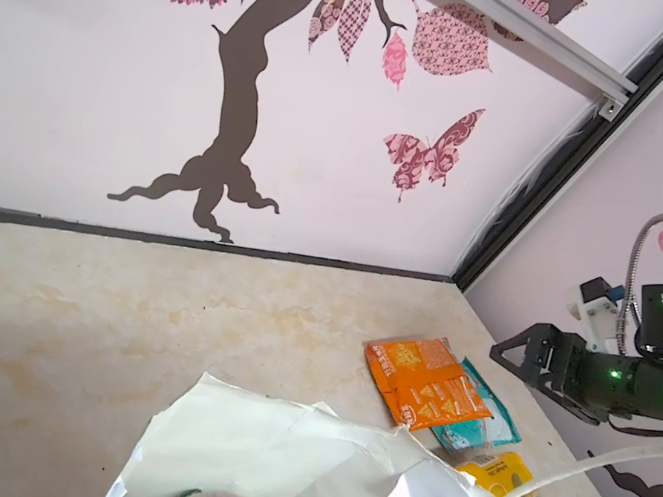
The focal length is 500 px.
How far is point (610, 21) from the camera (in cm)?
73.4
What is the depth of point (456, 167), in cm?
85.8
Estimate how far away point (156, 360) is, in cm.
53.0
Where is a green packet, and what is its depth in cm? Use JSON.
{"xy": [487, 432], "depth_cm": 69.0}
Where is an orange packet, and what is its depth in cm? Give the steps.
Position in the image: (418, 374)
Opposite edges: (421, 339), (435, 426)
Size in pixels = √((435 - 421)² + (426 - 339)²) = 88 px
Physical size ≈ 12.2 cm
Distance = focal length × physical size / size in pixels = 500 × 12.2 / 88 = 69.3 cm
